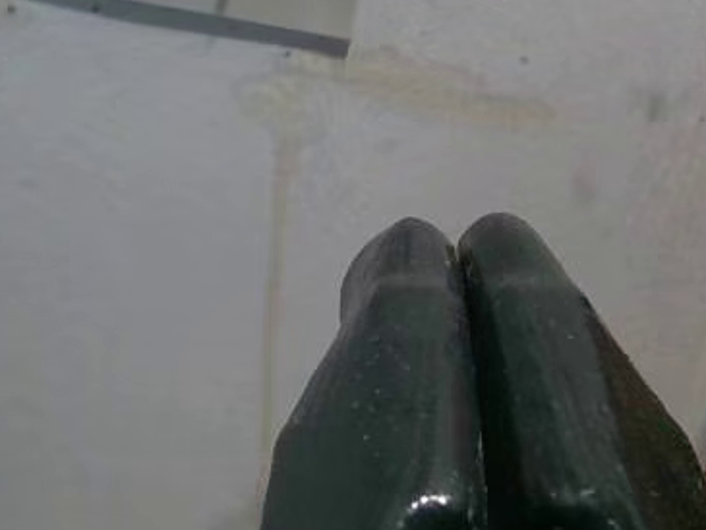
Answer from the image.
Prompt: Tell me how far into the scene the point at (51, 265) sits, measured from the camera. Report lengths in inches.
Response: 20.8 inches

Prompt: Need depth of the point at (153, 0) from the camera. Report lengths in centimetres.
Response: 43.7 centimetres

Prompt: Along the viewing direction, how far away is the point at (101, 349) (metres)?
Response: 0.549 metres

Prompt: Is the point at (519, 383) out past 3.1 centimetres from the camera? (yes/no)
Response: Yes

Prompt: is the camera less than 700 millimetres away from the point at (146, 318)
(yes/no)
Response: Yes

